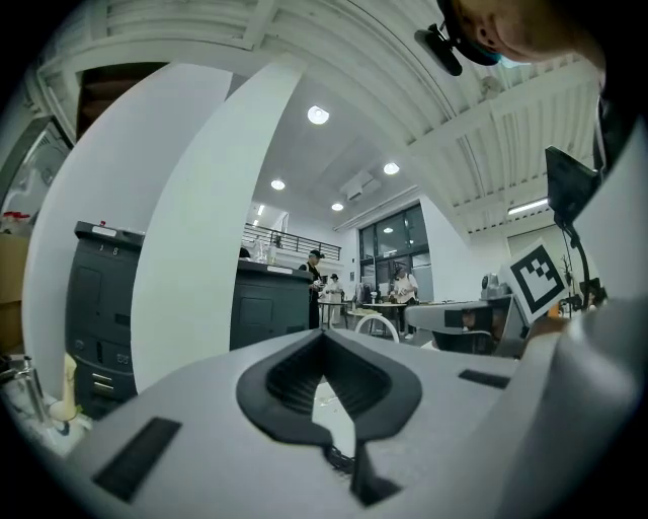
Query: Which is more close to camera, the spot at (183, 296) or the spot at (230, 216)?
Result: The spot at (183, 296)
Query: Compute the depth of the spot at (449, 215) in camera coordinates.
Result: Roughly 92.5 inches
Query: In terms of distance from the camera, does the spot at (187, 211) exceed the spot at (268, 219)? Yes or no?
Result: No
Query: Give me the range from the camera to the spot at (337, 211).
Result: Roughly 285.3 inches
Query: What's the range from the camera to the spot at (205, 296)?
Result: Roughly 10.0 inches
Query: Give the 3D distance separating the spot at (337, 211) and the spot at (449, 215).
Result: Roughly 211.3 inches
